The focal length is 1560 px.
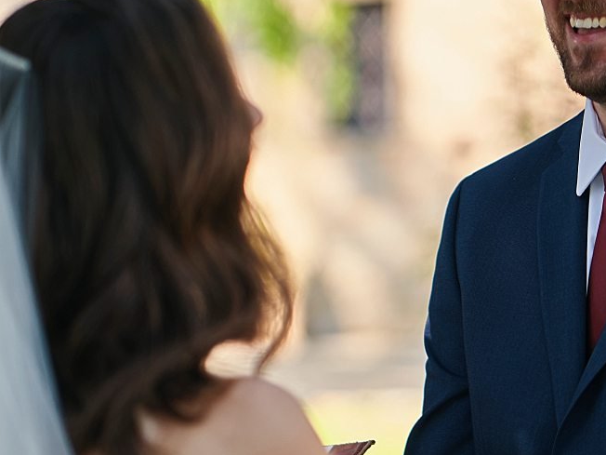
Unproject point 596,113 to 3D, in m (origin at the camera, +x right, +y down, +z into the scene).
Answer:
(0.56, -0.22, 2.99)

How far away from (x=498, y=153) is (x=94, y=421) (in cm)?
1582

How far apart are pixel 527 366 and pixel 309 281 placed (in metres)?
18.0

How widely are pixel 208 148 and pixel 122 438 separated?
384 mm

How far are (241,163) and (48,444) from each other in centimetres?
44

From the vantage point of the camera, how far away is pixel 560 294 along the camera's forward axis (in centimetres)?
284

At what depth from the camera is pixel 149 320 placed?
76.8 inches

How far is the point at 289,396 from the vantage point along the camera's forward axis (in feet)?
6.61

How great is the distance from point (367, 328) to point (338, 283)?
2.51 ft

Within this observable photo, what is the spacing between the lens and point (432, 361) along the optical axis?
3.06m

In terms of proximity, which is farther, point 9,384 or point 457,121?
point 457,121

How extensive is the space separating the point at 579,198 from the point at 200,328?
1.20 metres

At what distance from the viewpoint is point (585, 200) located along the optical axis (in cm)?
296

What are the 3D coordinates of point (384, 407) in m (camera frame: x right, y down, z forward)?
(0.87, 1.93, 16.72)

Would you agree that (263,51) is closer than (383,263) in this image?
Yes

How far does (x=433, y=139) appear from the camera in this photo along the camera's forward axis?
19.9 meters

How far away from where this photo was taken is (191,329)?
77.0 inches

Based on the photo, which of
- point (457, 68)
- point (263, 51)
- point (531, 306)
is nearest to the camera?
point (531, 306)

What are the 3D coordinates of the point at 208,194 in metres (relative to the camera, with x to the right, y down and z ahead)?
(-0.12, -0.04, 2.01)

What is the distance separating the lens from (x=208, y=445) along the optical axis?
194cm

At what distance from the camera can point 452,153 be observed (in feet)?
64.9

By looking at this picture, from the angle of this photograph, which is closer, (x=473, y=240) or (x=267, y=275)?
(x=267, y=275)

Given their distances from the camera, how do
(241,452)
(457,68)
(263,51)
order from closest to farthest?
(241,452), (263,51), (457,68)
